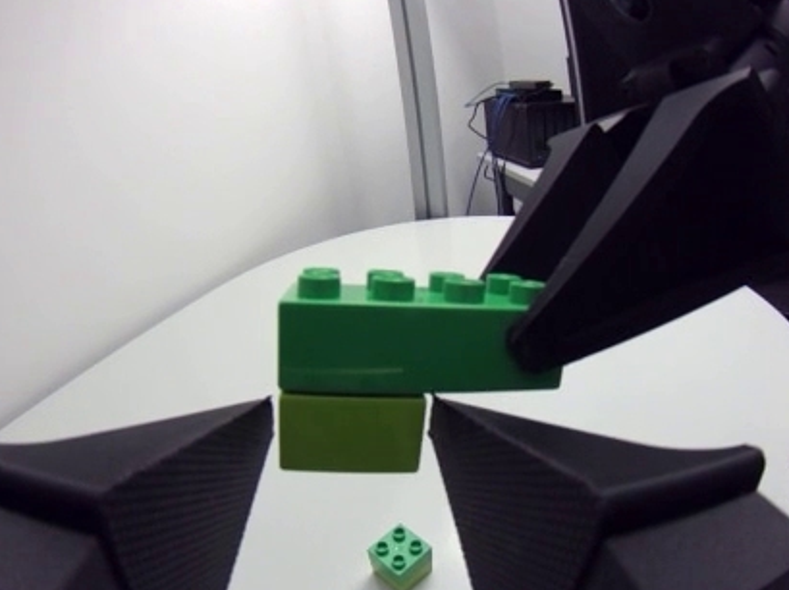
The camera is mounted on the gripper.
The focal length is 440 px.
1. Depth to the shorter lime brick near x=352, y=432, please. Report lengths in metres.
0.090 m.
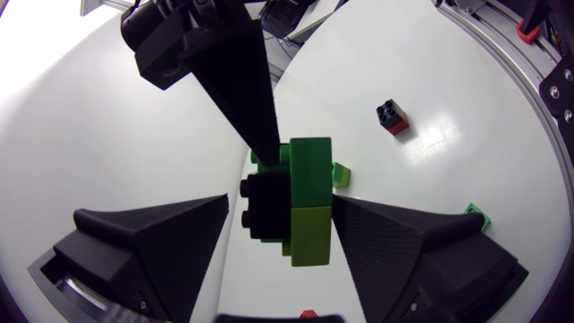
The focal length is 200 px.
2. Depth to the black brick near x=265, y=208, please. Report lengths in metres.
0.090 m.
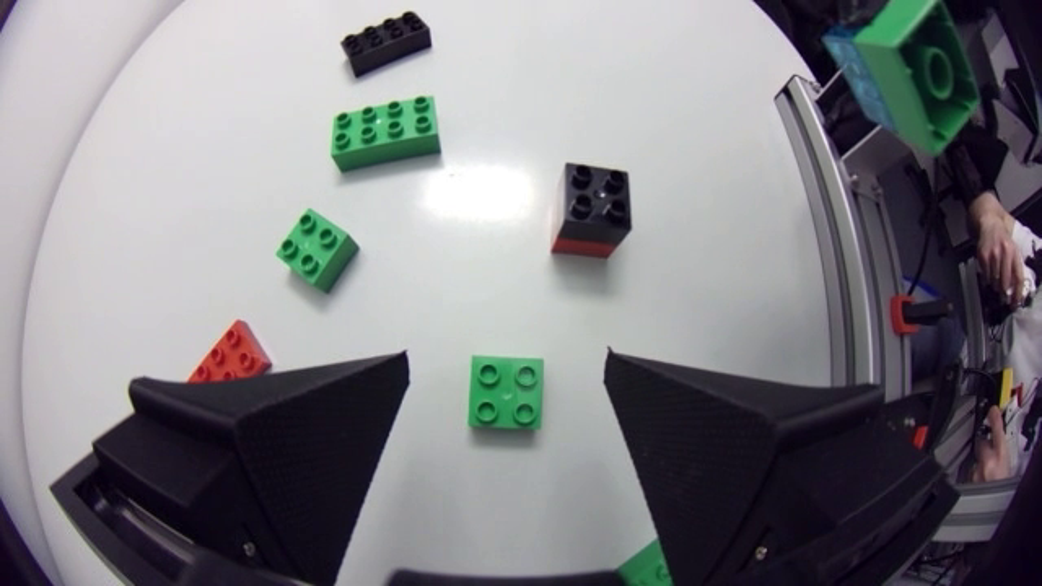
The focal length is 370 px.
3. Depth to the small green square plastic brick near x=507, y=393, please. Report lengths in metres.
0.154 m.
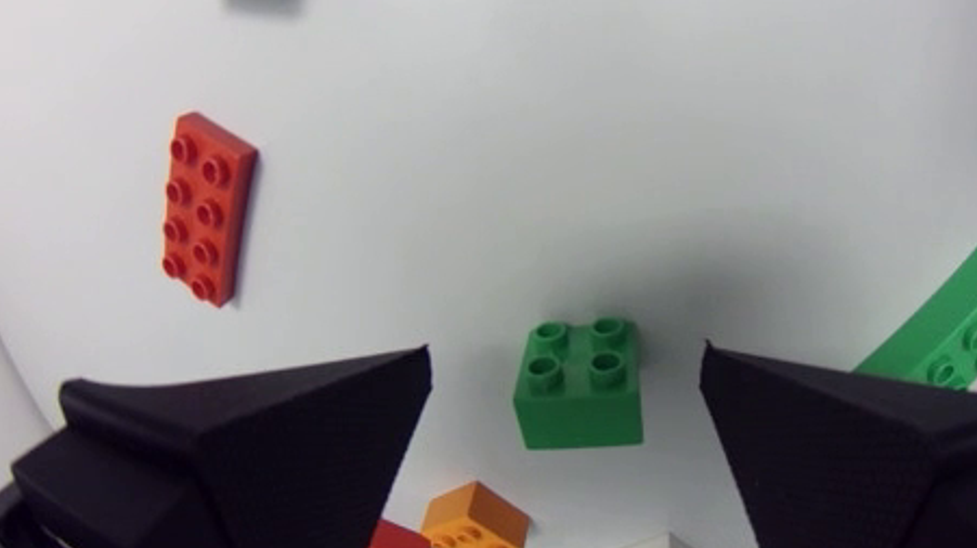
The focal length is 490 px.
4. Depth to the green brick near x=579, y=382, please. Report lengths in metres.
0.120 m.
